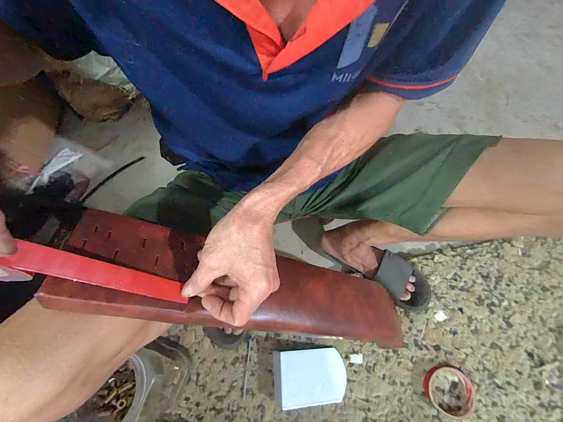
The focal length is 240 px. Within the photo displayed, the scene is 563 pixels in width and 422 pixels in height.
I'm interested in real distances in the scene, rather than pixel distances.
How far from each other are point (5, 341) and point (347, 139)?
0.393m

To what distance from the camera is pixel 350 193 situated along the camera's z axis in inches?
17.66

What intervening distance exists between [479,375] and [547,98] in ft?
3.497

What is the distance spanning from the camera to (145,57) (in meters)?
0.233

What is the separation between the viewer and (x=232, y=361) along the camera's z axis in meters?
0.527

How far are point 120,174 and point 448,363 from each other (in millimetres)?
1046

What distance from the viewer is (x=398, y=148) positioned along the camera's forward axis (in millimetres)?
401

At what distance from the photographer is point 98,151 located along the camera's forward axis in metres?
0.840

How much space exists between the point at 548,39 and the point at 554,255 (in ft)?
3.543

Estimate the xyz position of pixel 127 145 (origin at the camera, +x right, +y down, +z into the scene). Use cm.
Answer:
(-54.4, -23.3, 84.4)

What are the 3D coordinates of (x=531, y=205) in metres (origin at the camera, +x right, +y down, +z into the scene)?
(0.335, -0.008, 0.321)

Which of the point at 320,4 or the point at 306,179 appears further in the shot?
the point at 306,179

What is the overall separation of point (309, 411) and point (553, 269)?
68.0 centimetres

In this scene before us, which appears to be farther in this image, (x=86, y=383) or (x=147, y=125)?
(x=147, y=125)

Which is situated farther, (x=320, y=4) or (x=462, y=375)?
(x=462, y=375)

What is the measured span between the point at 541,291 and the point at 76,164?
1380 millimetres

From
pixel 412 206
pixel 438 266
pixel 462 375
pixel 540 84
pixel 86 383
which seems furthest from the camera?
pixel 540 84

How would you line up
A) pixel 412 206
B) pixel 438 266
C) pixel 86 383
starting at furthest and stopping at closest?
pixel 438 266 > pixel 412 206 > pixel 86 383

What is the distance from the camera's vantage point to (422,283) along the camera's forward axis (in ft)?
1.875

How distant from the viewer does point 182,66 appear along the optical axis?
0.240 m

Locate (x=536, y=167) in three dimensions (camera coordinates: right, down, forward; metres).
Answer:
(0.329, -0.057, 0.308)

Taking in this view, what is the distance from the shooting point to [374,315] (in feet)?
1.323

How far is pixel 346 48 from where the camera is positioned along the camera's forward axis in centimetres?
20.7
